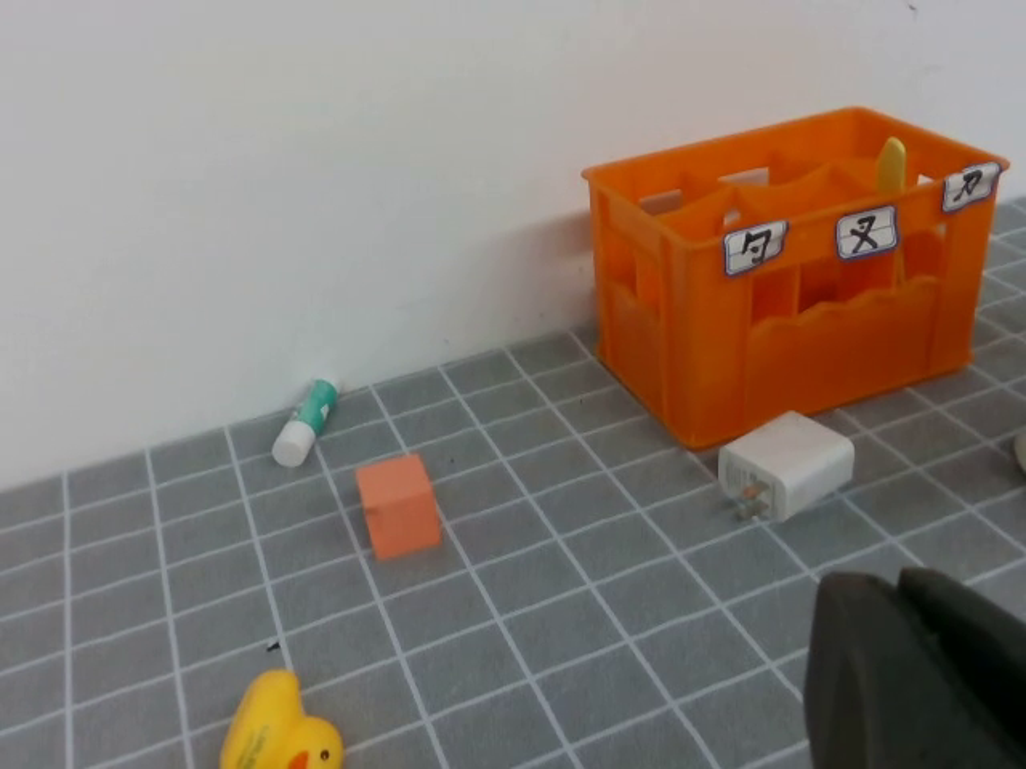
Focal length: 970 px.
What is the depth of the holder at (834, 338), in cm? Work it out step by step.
Physical size ~ 23.3 cm
Edge pixels: (599, 319), (991, 229)
Apparent size = sqrt((991 - 599)**2 + (319 - 229)**2) = 402 px
Depth = focal length * physical size / apparent size = 970 * 23.3 / 402 = 56.2 cm
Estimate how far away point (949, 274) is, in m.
0.568
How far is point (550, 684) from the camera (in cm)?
43.3
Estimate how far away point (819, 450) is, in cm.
51.4
